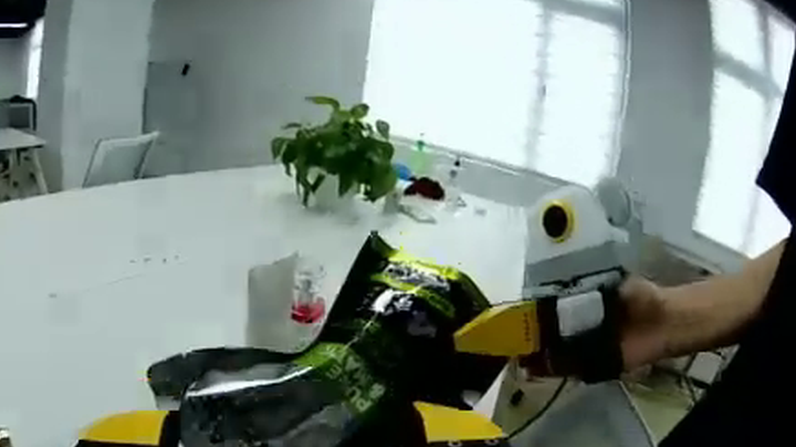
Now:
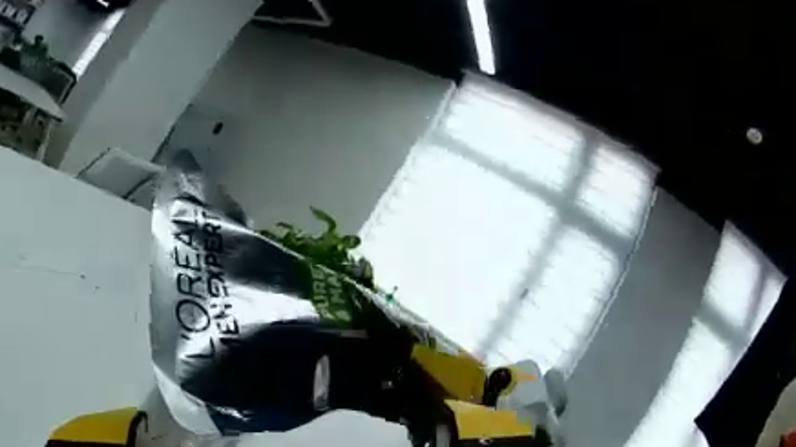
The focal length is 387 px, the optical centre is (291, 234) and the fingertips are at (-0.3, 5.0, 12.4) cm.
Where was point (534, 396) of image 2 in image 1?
[594, 237]
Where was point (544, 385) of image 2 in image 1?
[601, 209]
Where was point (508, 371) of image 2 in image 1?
[561, 209]
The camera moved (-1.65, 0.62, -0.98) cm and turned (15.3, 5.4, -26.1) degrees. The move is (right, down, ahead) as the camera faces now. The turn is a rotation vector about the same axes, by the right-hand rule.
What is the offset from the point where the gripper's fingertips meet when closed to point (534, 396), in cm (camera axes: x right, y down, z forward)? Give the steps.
In image 1: (594, 237)
Lens distortion: too large to triangulate
Depth by eye ~ 21.6 cm
Right of the camera ~ 17.1 cm
Down from the camera ~ 11.5 cm
From the fingertips = (right, down, depth) - fingertips = (17.1, 11.5, 21.6) - (-0.3, 5.0, 12.4) = (17.4, 6.5, 9.2) cm
Would the fingertips close on that exact spot? no
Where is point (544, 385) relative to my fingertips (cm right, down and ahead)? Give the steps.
In image 1: (601, 209)
Lens distortion: too large to triangulate
Depth by eye ~ 22.0 cm
Right of the camera ~ 18.3 cm
Down from the camera ~ 11.0 cm
From the fingertips = (right, down, depth) - fingertips = (18.3, 11.0, 22.0) - (-0.3, 5.0, 12.4) = (18.6, 6.0, 9.6) cm
Would the fingertips close on that exact spot? no
